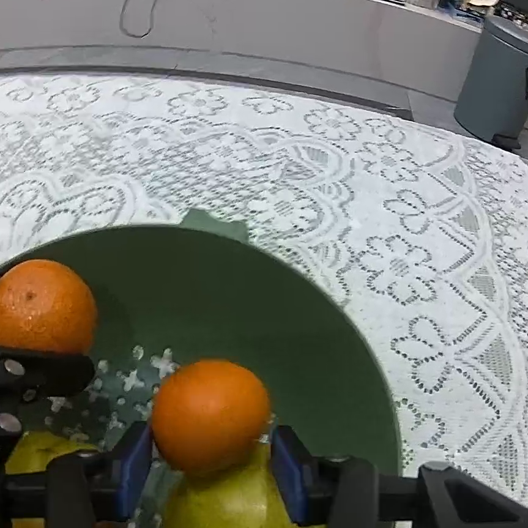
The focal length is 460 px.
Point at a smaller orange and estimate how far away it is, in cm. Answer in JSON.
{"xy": [211, 411], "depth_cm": 13.1}
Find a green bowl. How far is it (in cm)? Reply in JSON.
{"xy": [183, 292], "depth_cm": 22.7}
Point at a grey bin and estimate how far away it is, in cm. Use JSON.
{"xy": [510, 63], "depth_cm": 98.9}
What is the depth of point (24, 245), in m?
0.31
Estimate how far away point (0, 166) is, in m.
0.38
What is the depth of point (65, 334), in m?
0.17
